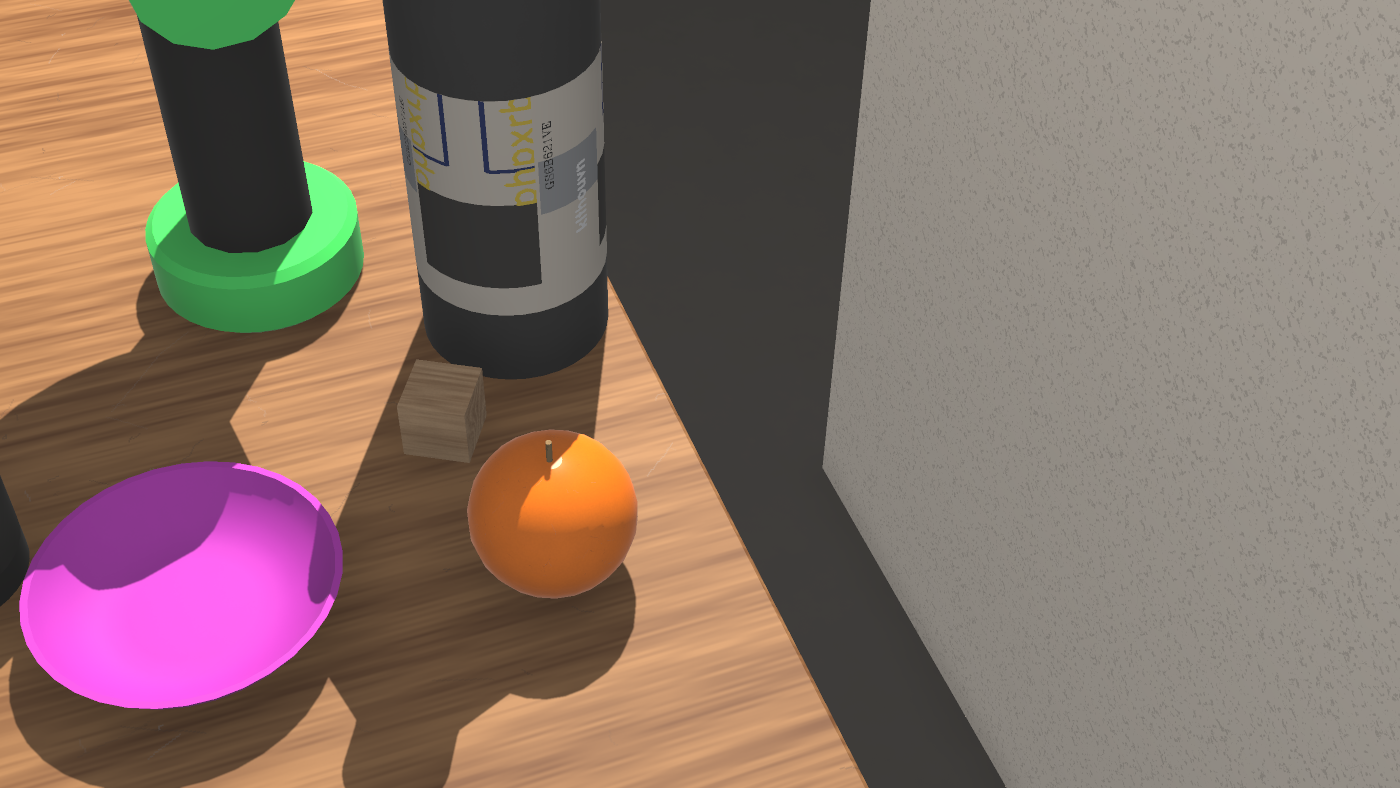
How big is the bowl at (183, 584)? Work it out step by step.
Actual span ≈ 12.3 cm
Edge pixels: (25, 637), (338, 533)
Span in pixels = √((338 - 25)² + (637 - 533)²) = 330 px
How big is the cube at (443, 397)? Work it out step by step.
Actual span ≈ 4.1 cm
Edge pixels: (435, 457), (448, 364)
Span in pixels = √((448 - 435)² + (457 - 364)²) = 94 px
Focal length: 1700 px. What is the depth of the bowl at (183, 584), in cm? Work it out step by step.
Depth = focal length × actual span / span in pixels = 1700 × 12.3 / 330 = 63.4 cm
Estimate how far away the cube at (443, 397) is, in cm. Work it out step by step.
Depth = focal length × actual span / span in pixels = 1700 × 4.1 / 94 = 74.1 cm
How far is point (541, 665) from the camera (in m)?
0.673
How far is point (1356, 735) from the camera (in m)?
0.916
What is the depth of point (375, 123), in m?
0.924
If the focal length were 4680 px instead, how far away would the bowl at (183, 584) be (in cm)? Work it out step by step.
Depth = focal length × actual span / span in pixels = 4680 × 12.3 / 330 = 174.4 cm
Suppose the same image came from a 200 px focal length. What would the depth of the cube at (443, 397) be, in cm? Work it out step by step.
Depth = focal length × actual span / span in pixels = 200 × 4.1 / 94 = 8.7 cm
